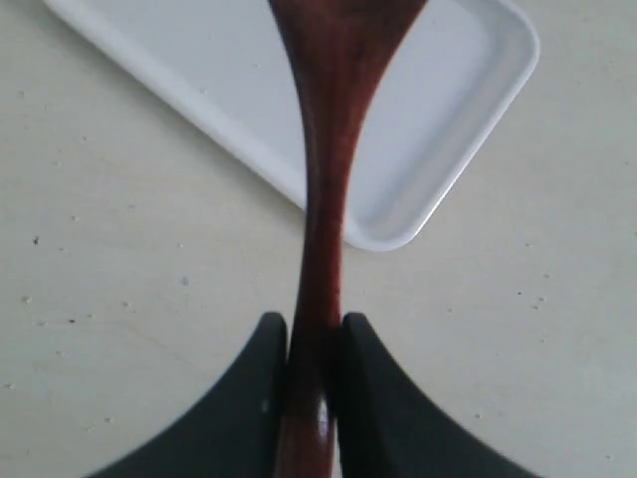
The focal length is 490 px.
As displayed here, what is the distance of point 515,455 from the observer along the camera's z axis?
278mm

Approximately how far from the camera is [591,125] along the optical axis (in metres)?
0.33

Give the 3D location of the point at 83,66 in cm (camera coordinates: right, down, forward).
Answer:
(-12.9, -8.4, 27.4)

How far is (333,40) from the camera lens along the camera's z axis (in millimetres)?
99

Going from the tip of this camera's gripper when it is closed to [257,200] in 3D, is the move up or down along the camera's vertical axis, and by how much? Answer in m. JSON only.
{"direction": "up", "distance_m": 0.042}

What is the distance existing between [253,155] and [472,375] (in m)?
0.18

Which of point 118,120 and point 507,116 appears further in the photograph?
point 507,116

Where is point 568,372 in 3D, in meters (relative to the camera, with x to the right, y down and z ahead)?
(0.149, 0.091, 0.292)

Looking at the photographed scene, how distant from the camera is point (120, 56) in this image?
272mm

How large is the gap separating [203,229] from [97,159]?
6.8 centimetres

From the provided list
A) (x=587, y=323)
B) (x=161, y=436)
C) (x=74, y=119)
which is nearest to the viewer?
(x=161, y=436)

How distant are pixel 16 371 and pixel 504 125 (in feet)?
1.00

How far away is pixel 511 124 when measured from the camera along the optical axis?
0.32m

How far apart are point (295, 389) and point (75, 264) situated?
0.632 ft

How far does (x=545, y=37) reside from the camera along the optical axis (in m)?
0.34

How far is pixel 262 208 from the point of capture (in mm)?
277

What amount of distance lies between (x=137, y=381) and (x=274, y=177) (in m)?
0.13

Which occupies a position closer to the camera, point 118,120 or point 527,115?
point 118,120

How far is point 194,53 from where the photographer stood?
28.5 centimetres

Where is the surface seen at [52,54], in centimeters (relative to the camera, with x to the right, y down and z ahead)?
(-14.5, -9.0, 27.2)

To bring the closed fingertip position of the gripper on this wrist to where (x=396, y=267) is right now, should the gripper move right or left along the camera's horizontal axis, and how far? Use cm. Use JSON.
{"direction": "right", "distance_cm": 4.7}

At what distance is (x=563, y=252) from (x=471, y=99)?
111 millimetres

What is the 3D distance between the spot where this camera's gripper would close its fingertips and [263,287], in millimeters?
151

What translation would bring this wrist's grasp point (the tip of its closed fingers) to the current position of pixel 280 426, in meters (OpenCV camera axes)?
(-0.006, 0.008, -0.025)

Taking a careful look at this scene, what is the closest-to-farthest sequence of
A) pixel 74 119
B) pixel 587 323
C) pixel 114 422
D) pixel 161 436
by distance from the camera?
pixel 161 436, pixel 114 422, pixel 74 119, pixel 587 323

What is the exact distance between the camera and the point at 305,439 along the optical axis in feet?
0.33
